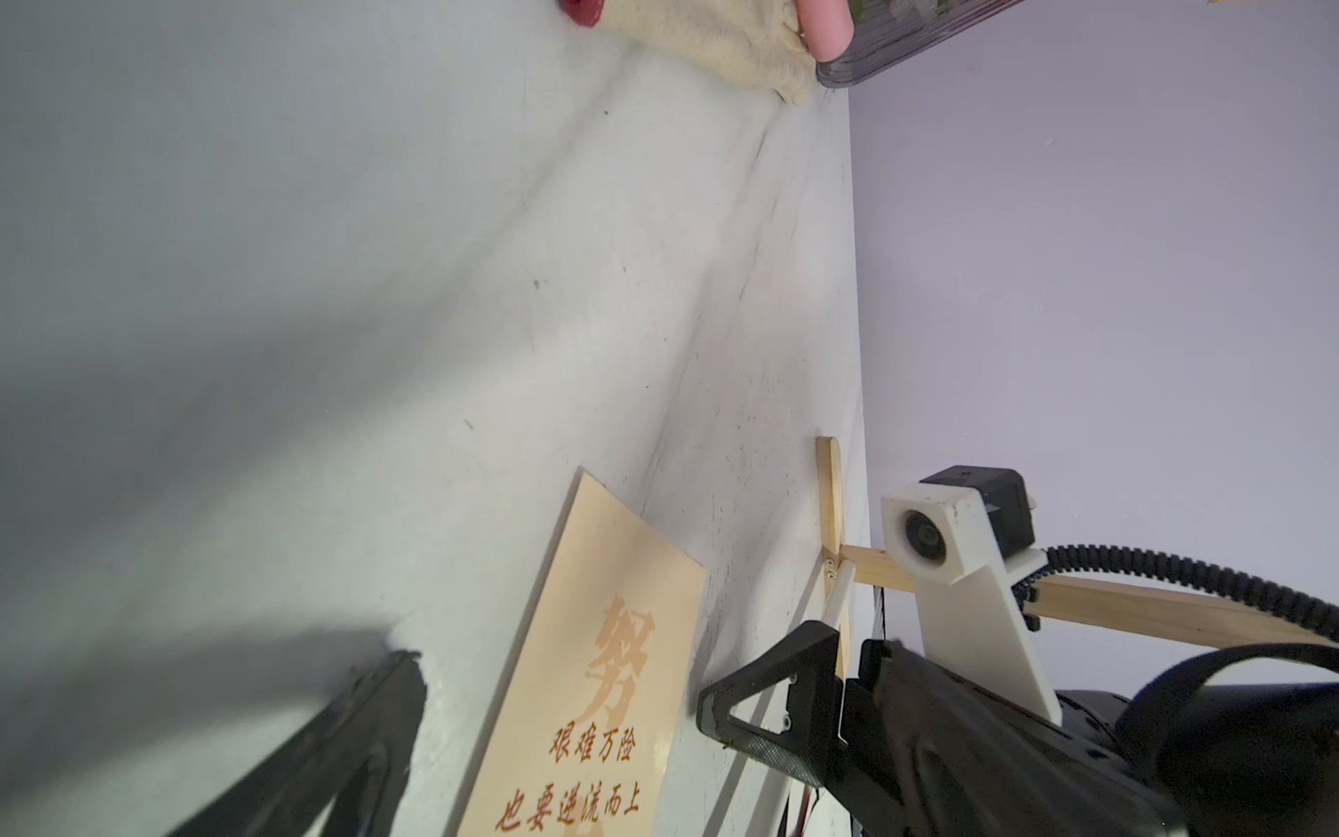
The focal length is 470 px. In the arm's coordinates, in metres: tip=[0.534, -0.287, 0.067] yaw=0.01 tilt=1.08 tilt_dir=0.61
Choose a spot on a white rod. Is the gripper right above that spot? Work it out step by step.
White rod: at (839, 597)
Going straight down, the gripper lands at: (522, 633)
Offset right in the image ≈ 0.300 m
Offset up in the image ≈ -0.069 m, ignoring height (the point only appears above the landing spot because of the viewpoint)
Image right, in the arm's axes = (cos(yaw), sin(yaw)) = (cos(0.01), sin(0.01)) = (1.000, 0.010)
Image up, in the arm's axes = (-sin(yaw), cos(yaw)) = (-0.010, 1.000)
Move = offset right × image right + offset up × image up = 0.300 × (1.000, 0.010) + (-0.069) × (-0.010, 1.000) = (0.301, -0.066) m
New position = tip + move = (0.534, -0.287) + (0.301, -0.066) = (0.835, -0.353) m
Length of the move = √(0.301² + (-0.066)²) = 0.308 m
Lined up (within 0.02 m)? 0.308 ≥ 0.02, so no
